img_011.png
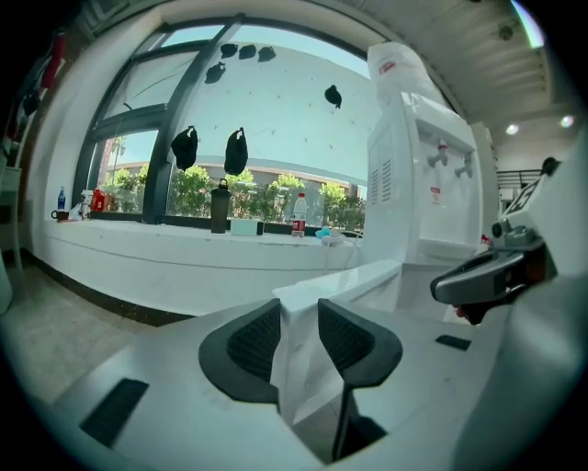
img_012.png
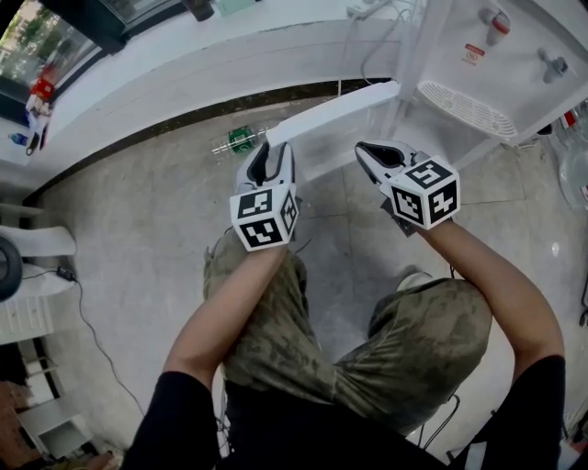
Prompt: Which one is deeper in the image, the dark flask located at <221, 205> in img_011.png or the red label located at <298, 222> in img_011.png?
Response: The red label.

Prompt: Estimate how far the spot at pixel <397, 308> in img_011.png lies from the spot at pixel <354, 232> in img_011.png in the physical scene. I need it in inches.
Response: ~26.4 inches.

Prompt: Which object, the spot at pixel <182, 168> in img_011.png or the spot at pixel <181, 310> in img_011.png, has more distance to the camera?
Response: The spot at pixel <182, 168> in img_011.png.

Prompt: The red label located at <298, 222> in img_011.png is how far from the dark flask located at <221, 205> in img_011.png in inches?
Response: ~14.3 inches.

